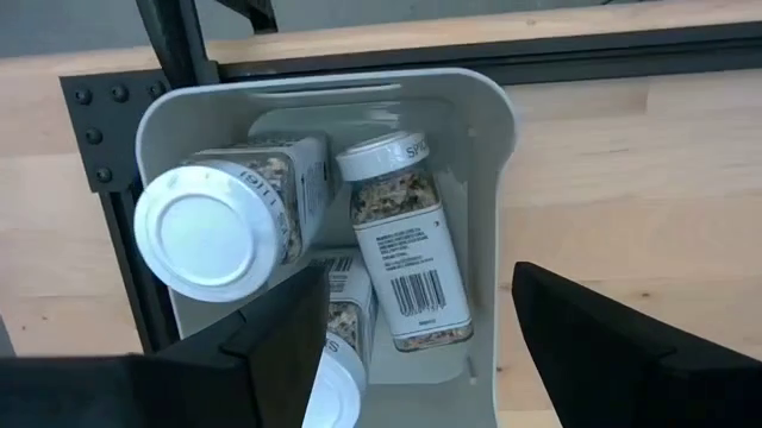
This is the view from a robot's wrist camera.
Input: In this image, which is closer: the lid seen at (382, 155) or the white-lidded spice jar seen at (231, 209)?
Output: the white-lidded spice jar
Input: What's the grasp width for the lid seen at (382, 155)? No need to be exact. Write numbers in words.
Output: sixteen millimetres
